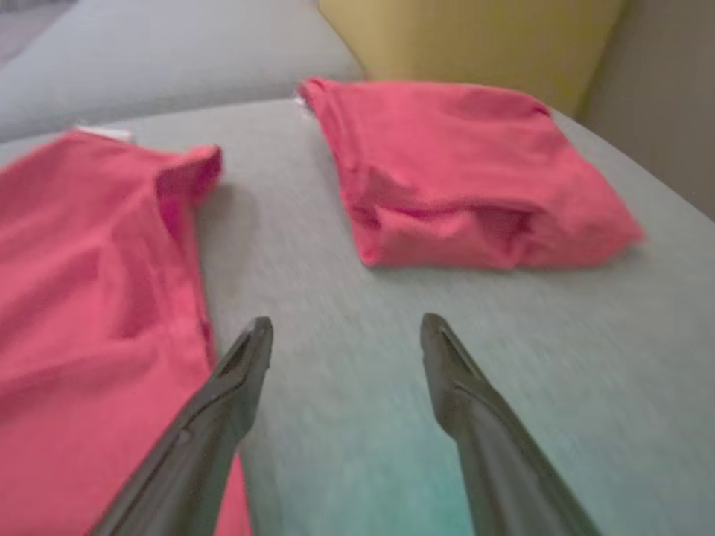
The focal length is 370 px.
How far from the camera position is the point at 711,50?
1.421 ft

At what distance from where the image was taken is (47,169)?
0.182m

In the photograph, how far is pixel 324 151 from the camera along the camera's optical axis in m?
0.260

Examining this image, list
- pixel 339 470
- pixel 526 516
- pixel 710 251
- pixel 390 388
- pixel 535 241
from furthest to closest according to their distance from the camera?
pixel 710 251 > pixel 535 241 > pixel 390 388 > pixel 339 470 > pixel 526 516

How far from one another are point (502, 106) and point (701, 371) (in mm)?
175

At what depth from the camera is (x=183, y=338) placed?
128mm

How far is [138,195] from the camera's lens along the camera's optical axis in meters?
0.159

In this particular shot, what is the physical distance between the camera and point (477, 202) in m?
0.174

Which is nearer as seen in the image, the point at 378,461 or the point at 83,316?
the point at 378,461

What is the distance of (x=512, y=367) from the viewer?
15.1 cm

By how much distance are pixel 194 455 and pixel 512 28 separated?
0.565m

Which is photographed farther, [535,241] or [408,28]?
[408,28]

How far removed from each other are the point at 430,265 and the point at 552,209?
5.9 centimetres

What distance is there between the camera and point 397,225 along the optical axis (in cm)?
16.7

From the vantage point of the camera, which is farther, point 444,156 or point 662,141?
point 662,141

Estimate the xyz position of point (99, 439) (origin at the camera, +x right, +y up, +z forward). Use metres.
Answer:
(-0.086, -0.057, 0.113)

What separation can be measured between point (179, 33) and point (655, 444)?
67.8 cm

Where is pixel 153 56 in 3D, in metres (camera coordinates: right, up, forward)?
(-0.268, 0.278, 0.484)

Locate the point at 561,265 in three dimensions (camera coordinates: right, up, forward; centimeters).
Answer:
(10.2, 0.1, 18.8)

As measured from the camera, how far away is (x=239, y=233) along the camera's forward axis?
0.639 feet

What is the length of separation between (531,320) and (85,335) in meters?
0.191

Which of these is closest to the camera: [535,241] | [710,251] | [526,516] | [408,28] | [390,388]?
[526,516]

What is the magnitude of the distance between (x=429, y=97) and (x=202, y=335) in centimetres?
17.5
